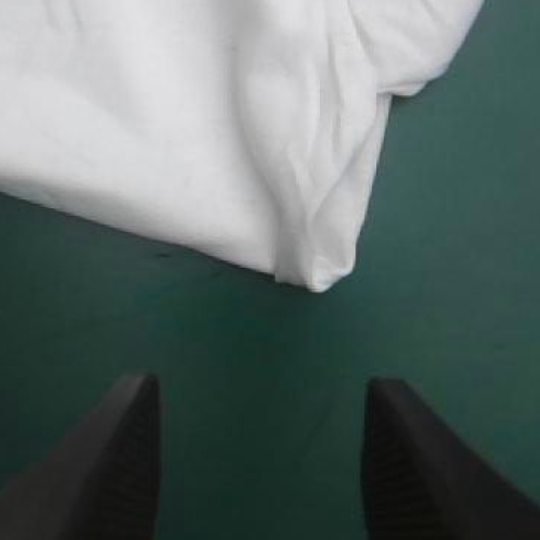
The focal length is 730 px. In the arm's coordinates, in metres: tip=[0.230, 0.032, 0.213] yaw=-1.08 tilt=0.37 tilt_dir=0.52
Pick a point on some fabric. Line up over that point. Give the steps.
Fabric: pixel (182, 78)
Spot straight below the gripper: (259, 332)
Error right in the image ≈ -0.028 m
Error up in the image ≈ 0.086 m
Image right, in the arm's axes = (cos(yaw), sin(yaw)) = (cos(-1.08), sin(-1.08)) = (0.471, -0.882)
Image up, in the arm's axes = (-sin(yaw), cos(yaw)) = (0.882, 0.471)
Move = error right × image right + error up × image up = -0.028 × (0.471, -0.882) + 0.086 × (0.882, 0.471) = (0.063, 0.065) m
Target = tip + move = (0.230, 0.032) + (0.063, 0.065) = (0.293, 0.097) m
Distance to move = √(0.063² + 0.065²) = 0.091 m
Lined up before the move (within 0.02 m)? 0.091 ≥ 0.02, so no
